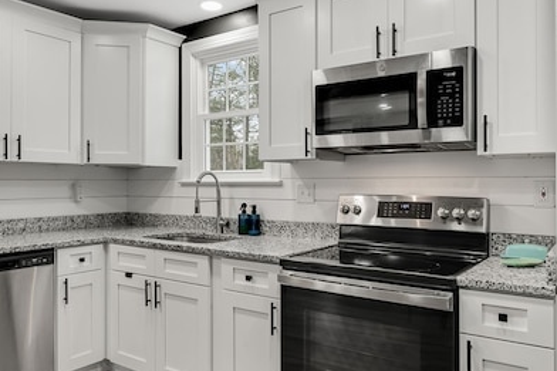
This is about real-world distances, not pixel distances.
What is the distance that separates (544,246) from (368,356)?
0.94m

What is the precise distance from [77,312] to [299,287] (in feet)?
5.21

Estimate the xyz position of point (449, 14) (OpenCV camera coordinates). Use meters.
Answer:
(0.76, -0.76, 2.19)

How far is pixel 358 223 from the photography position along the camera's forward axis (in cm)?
268

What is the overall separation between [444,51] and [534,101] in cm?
43

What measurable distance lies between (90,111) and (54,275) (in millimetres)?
1184

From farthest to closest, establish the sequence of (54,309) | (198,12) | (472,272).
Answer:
(198,12) → (54,309) → (472,272)

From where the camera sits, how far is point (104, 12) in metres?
3.44

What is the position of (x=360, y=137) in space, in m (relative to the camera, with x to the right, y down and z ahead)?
(0.40, -0.23, 2.39)

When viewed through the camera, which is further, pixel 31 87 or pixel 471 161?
pixel 31 87

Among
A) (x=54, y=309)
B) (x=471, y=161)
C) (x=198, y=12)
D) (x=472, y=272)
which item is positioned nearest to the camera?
(x=472, y=272)

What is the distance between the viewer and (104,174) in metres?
3.90

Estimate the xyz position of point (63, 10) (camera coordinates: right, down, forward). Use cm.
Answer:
(-151, -123, 342)

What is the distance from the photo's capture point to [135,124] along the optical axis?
3470 millimetres

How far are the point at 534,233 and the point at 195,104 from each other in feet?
8.13

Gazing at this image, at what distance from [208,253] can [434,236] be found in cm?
117

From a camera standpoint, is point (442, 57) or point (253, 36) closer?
point (442, 57)

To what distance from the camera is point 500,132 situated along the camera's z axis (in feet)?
6.82

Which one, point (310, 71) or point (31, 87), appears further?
point (31, 87)

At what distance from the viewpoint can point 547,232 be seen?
2.23m

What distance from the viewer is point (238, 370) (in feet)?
8.28

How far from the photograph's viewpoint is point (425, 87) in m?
2.20

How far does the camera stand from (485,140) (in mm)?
2114
